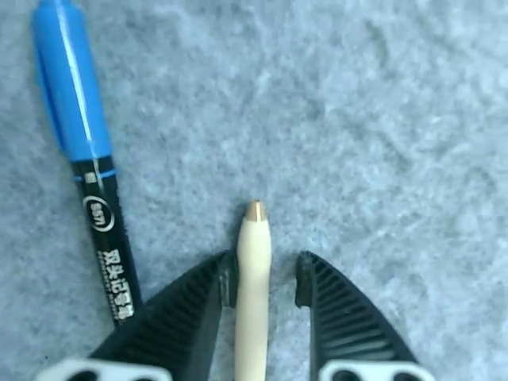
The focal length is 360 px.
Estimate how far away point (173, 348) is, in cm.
8.4
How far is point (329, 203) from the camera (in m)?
0.124
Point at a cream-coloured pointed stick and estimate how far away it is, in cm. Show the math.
Location: (255, 241)
Endpoints: (237, 290), (268, 291)
Size in the image = √((268 − 237)² + (291 − 290)²) = 31 px
True size ≈ 1.1 cm
Depth = focal length × true size / size in the image = 360 × 1.1 / 31 = 12.8 cm
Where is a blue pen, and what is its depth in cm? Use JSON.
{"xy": [71, 95], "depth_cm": 9.8}
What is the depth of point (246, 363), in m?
0.132
